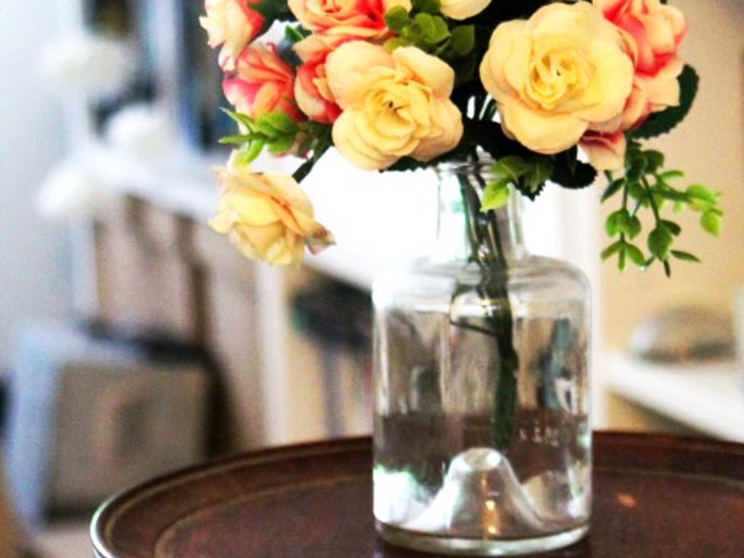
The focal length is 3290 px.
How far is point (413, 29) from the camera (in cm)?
118.8
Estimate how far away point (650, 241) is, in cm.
121.0
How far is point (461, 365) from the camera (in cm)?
123.5
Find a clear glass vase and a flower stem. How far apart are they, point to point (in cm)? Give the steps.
Clear glass vase: at (481, 387), depth ≈ 123.4 cm
Flower stem: at (493, 304), depth ≈ 123.5 cm
Difference across the image ≈ 3.1 cm
Depth difference = 123.5 − 123.4 = 0.1 cm
Distance = √(difference across the image² + depth difference²) = √(3.1² + 0.1²) = 3.1 cm
